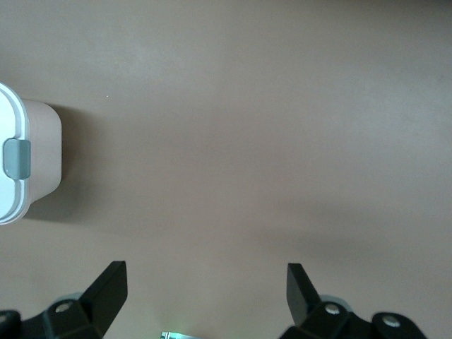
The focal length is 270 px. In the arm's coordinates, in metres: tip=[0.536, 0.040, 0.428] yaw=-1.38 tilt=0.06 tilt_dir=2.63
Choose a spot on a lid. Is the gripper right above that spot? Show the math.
Lid: at (15, 143)
Going straight down, the gripper lands at: (228, 166)
Gap right in the picture: about -0.335 m
Gap up in the picture: about 0.063 m
Picture right, in the arm's axes = (cos(yaw), sin(yaw)) = (cos(-1.38), sin(-1.38)) = (0.190, -0.982)
Picture up, in the arm's axes = (-sin(yaw), cos(yaw)) = (0.982, 0.190)
Move = gap right * picture right + gap up * picture up = -0.335 * (0.190, -0.982) + 0.063 * (0.982, 0.190) = (-0.002, 0.341) m
Goal = tip + move = (0.536, 0.040) + (-0.002, 0.341) = (0.534, 0.381) m
Length of the move = sqrt((-0.002)^2 + 0.341^2) = 0.341 m
Lined up (within 0.02 m)? 0.341 >= 0.02, so no
